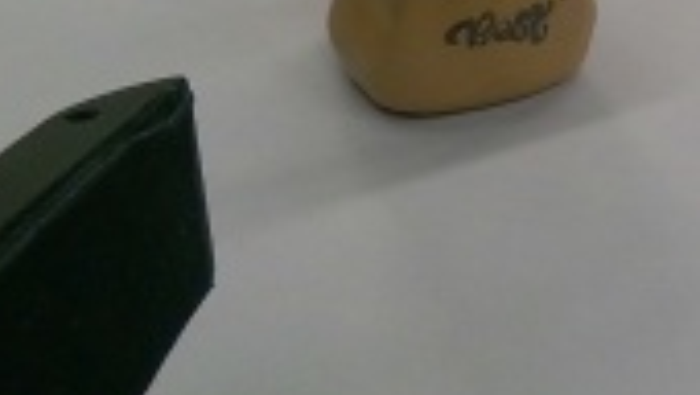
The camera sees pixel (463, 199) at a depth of 250 millimetres.
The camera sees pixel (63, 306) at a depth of 75 millimetres.
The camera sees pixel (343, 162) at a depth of 265 millimetres.
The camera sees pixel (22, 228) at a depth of 72 millimetres.
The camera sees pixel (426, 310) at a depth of 225 millimetres.
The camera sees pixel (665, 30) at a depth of 302 millimetres.
